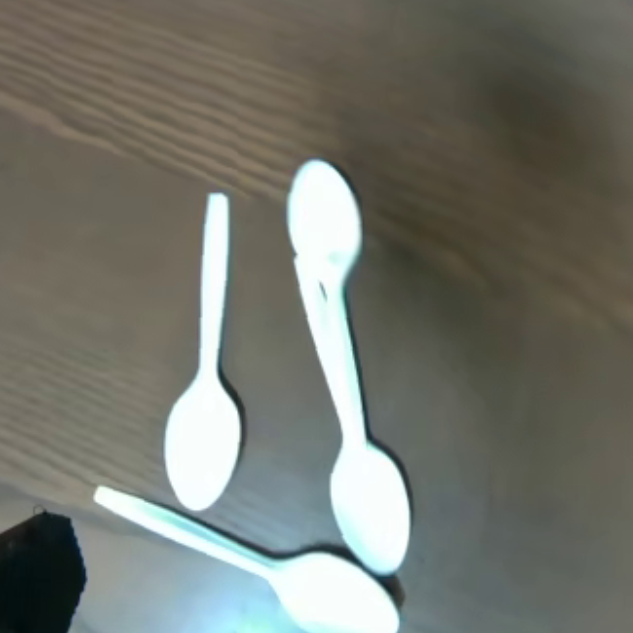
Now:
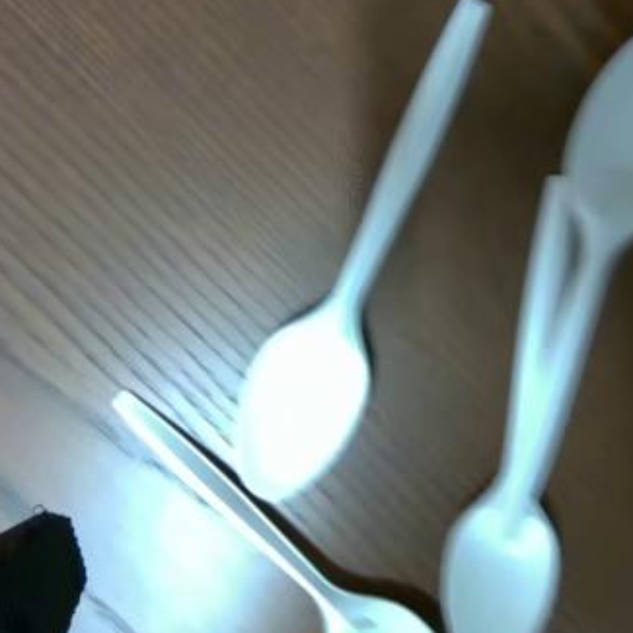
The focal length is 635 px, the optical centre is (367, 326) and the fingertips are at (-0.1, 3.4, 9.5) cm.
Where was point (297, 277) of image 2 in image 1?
[177, 371]
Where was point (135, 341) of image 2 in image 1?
[95, 452]
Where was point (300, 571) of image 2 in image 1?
[244, 559]
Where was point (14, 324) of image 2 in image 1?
[17, 471]
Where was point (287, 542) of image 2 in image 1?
[230, 544]
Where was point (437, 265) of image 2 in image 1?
[254, 331]
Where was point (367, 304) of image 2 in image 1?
[223, 368]
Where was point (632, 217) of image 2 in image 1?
[344, 261]
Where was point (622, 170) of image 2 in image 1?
[327, 241]
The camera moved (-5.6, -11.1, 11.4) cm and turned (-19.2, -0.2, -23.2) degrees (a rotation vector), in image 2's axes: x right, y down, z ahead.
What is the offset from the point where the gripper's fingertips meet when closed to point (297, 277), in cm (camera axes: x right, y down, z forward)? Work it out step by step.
Match in image 1: (177, 371)
Lens distortion: small
Corrected for the turn = (177, 371) rotated by (19.2, 0.2, 23.2) degrees = (211, 76)
Parallax in y = 76 - 277 = -201 px
Pixels from centre = 76 - 326 = -250 px
Depth = (focal length * move down - pixels from centre * move ahead) / parallax = (635 * (-11.1) - (-250) * 11.4) / (-201) = (-7048.5 - (-2850)) / (-201) = -4198.5 / (-201) = 20.9 cm
Right of the camera = (x - centre x) * depth / focal length = (297 - 367) * 20.9 / 635 = -2.3 cm
Down from the camera = (y - centre y) * depth / focal length = (277 - 326) * 20.9 / 635 = -1.6 cm
Offset = (right, down, depth) - fingertips = (-2.3, -1.6, 20.9) - (-0.1, 3.4, 9.5) = (-2.2, -5.0, 11.4) cm
Is that point where the fingertips would close? no
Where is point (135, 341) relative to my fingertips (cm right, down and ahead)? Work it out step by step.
Match in image 1: (95, 452)
Lens distortion: small
Corrected for the turn = (95, 452) rotated by (19.2, 0.2, 23.2) degrees = (108, 123)
Parallax in y = 123 - 341 = -218 px
Pixels from centre = 123 - 326 = -203 px
Depth = (focal length * move down - pixels from centre * move ahead) / parallax = (635 * (-11.1) - (-203) * 11.4) / (-218) = (-7048.5 - (-2314.2)) / (-218) = -4734.3 / (-218) = 21.7 cm
Right of the camera = (x - centre x) * depth / focal length = (135 - 367) * 21.7 / 635 = -7.9 cm
Down from the camera = (y - centre y) * depth / focal length = (341 - 326) * 21.7 / 635 = 0.5 cm
Offset = (right, down, depth) - fingertips = (-7.9, 0.5, 21.7) - (-0.1, 3.4, 9.5) = (-7.8, -2.9, 12.2) cm
Is that point where the fingertips would close? no
